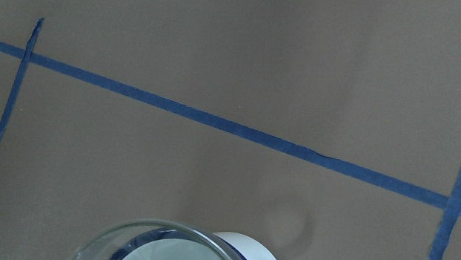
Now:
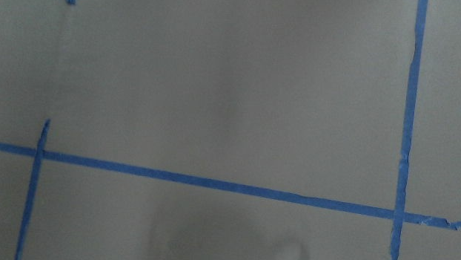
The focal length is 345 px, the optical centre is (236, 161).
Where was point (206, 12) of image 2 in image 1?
out of view
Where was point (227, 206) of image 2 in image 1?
[220, 151]
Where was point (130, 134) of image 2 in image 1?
[124, 44]
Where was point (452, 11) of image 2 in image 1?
out of view
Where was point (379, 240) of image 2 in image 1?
[416, 233]
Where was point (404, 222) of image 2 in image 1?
[460, 216]
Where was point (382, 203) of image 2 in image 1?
[433, 183]
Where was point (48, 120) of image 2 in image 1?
[41, 19]
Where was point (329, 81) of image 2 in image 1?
[390, 0]
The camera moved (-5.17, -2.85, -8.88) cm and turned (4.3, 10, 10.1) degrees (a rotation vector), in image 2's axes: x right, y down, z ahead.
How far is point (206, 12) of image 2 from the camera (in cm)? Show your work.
Match in image 1: out of view, so can't triangulate
Depth by eye: about 39.0 cm
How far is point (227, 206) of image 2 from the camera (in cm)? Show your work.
Match in image 1: (220, 151)
Lens distortion: small
Without the rotation = (220, 151) rotated by (-4.3, -10, -10.1) degrees = (160, 185)
Parallax in x = 160 - 227 = -67 px
Pixels from centre = 160 - 236 = -76 px
Depth = (focal length * move right - pixels from centre * move ahead) / parallax = (345 * (-5.17) - (-76) * (-8.88)) / (-67) = (-1783.65 - 674.88) / (-67) = -2458.53 / (-67) = 36.7 cm
